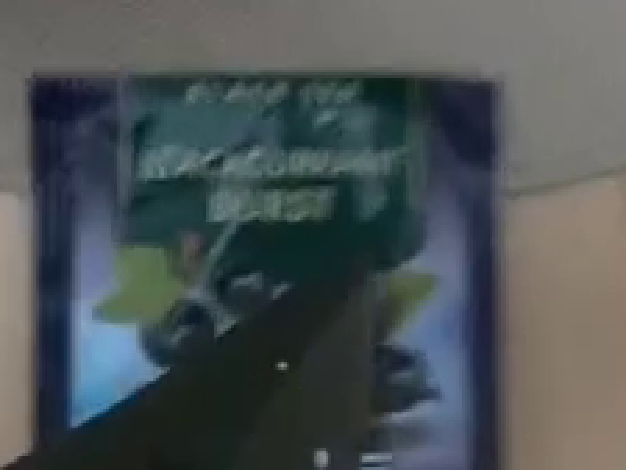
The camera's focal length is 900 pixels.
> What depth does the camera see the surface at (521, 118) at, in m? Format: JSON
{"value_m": 0.14}
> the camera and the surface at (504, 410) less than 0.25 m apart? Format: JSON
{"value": true}
